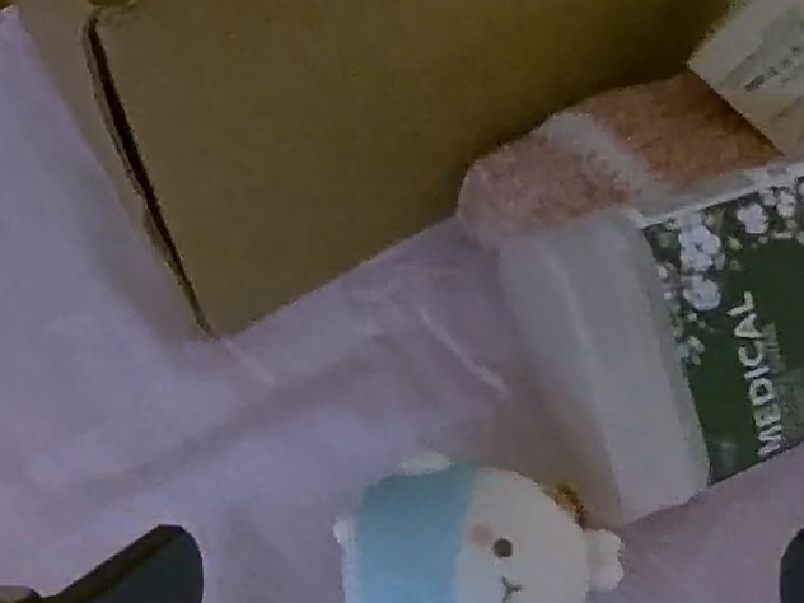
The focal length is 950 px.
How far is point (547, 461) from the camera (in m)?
0.224
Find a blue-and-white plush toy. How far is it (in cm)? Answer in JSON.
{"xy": [471, 574], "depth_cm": 16.3}
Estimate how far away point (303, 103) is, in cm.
20.8
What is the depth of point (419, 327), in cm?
25.0
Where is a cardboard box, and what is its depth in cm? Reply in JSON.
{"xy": [286, 110], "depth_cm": 20.6}
